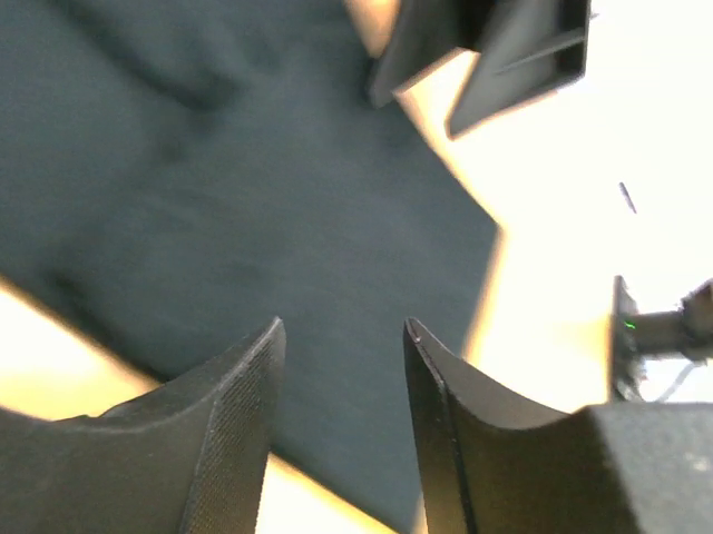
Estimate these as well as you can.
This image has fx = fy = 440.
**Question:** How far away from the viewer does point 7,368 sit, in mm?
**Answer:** 139mm

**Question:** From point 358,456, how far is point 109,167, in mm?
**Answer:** 185mm

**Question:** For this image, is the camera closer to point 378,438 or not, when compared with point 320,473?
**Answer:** No

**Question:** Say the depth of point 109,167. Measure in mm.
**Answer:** 173mm

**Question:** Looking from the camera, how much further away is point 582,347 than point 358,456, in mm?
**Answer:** 276mm

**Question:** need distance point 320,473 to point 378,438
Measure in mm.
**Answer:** 45mm

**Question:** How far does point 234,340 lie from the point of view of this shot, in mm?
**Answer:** 122mm

